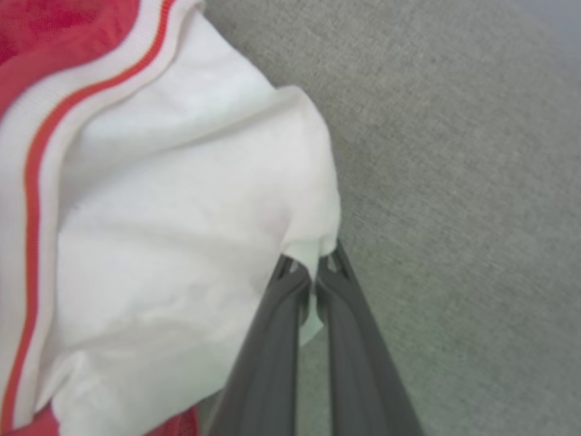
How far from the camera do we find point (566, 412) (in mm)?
126

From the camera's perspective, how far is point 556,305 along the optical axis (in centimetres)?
12.3

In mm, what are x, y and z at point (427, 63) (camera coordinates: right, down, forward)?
(55, -62, 118)

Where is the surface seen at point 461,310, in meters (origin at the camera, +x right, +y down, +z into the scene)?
(0.069, 0.037, 0.119)

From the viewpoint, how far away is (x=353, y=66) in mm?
115

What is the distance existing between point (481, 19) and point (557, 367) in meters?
0.15

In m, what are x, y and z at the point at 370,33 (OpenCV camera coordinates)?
(0.031, -0.072, 0.116)

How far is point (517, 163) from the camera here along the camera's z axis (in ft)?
0.40

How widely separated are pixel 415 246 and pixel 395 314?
27 mm

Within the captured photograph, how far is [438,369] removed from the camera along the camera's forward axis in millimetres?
120

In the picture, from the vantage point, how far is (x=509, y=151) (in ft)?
0.40

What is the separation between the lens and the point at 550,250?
12.2 centimetres

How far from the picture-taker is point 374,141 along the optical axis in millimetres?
115

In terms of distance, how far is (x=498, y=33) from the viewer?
0.12m

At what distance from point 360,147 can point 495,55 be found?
7.2 cm

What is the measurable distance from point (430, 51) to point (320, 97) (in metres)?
0.05

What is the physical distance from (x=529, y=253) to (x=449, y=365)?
0.06m

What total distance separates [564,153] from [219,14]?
152 mm
